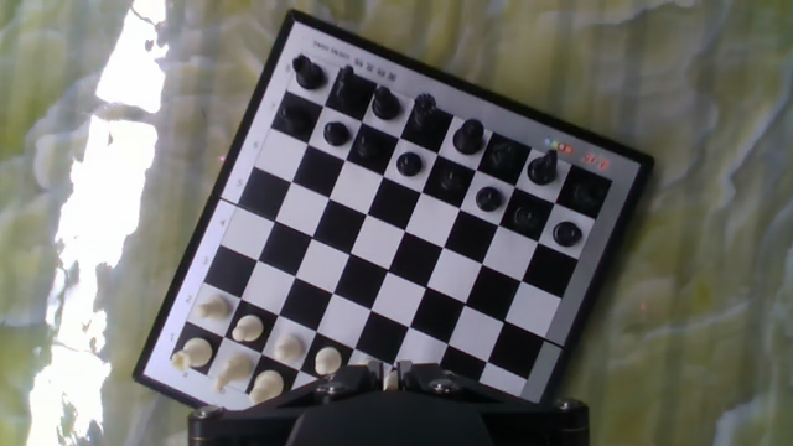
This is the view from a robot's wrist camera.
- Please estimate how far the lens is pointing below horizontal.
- approximately 87 degrees
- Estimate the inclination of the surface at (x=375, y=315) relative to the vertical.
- approximately 88 degrees
